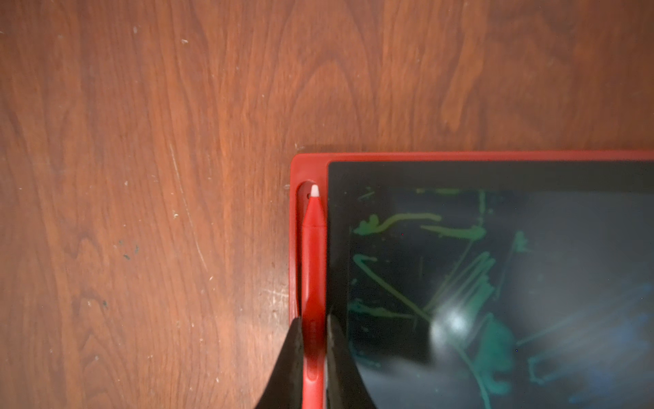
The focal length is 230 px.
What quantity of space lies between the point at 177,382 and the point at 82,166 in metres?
0.113

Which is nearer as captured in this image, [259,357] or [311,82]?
[311,82]

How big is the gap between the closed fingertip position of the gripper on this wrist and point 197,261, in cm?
6.3

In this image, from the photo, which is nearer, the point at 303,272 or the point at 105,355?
the point at 303,272

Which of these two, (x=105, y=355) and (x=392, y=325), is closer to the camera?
(x=392, y=325)

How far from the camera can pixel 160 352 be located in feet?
0.390

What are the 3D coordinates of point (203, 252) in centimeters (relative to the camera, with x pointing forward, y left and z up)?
(10.6, 5.2, -2.2)

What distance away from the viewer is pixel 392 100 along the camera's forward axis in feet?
0.269

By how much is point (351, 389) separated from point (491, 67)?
0.101 metres

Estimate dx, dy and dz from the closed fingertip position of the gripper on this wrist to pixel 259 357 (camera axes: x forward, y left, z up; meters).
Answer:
(0.012, 0.028, -0.017)

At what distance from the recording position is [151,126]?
102 mm

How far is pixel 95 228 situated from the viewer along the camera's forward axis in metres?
0.116

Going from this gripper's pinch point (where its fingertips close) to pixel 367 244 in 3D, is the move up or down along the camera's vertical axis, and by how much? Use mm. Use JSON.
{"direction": "up", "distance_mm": 35}

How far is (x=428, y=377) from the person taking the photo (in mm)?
91

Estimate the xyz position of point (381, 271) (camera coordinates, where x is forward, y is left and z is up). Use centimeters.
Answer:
(8.8, -2.5, -2.5)

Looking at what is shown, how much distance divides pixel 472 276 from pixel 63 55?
19.7 centimetres

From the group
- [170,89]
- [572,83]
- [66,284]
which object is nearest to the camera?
[572,83]

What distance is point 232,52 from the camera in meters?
0.091

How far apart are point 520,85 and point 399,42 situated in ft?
0.136

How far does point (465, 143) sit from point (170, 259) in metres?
0.133

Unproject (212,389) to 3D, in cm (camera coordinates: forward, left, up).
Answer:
(11.5, 5.3, -8.8)

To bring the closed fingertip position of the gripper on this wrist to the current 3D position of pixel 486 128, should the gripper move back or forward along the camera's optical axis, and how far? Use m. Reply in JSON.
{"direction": "back", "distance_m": 0.018}

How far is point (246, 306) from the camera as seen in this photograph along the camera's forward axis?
105mm

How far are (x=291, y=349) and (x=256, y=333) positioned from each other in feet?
0.125

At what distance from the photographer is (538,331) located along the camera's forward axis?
0.081 meters

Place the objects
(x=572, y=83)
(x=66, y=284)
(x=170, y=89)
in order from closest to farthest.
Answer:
(x=572, y=83), (x=170, y=89), (x=66, y=284)

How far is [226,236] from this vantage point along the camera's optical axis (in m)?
0.102
